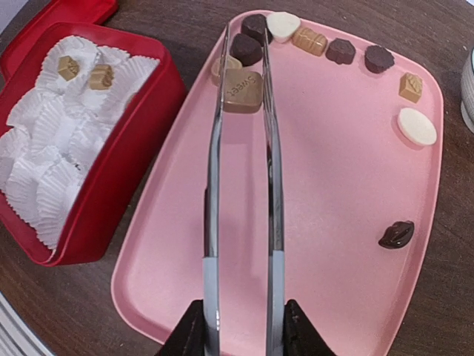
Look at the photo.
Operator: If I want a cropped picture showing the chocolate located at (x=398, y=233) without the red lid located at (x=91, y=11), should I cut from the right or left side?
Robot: left
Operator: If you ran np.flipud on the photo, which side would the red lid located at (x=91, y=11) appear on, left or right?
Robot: left
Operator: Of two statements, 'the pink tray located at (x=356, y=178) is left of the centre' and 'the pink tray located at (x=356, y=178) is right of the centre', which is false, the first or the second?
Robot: the first
